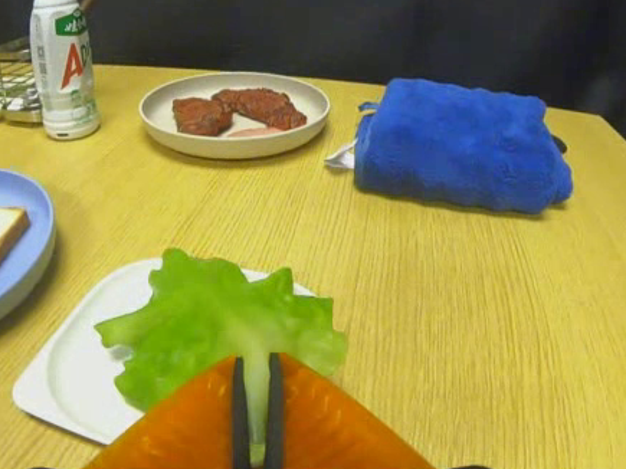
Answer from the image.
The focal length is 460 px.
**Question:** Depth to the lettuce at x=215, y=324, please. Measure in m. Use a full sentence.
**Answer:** The z-distance from the camera to the lettuce at x=215, y=324 is 0.171 meters.

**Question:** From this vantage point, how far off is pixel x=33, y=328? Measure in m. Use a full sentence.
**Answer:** The distance from the camera to pixel x=33, y=328 is 0.228 meters.

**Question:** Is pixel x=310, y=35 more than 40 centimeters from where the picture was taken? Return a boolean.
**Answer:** True

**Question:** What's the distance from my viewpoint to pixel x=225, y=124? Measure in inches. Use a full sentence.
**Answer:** From the viewpoint of this photo, pixel x=225, y=124 is 18.8 inches away.

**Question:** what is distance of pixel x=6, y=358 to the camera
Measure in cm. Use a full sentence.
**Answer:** Pixel x=6, y=358 sits 20.5 centimeters from the camera.

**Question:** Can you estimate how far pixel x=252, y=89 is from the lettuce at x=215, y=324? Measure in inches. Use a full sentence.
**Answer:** In the real scene, the lettuce at x=215, y=324 and pixel x=252, y=89 are separated by 17.8 inches, point to point.

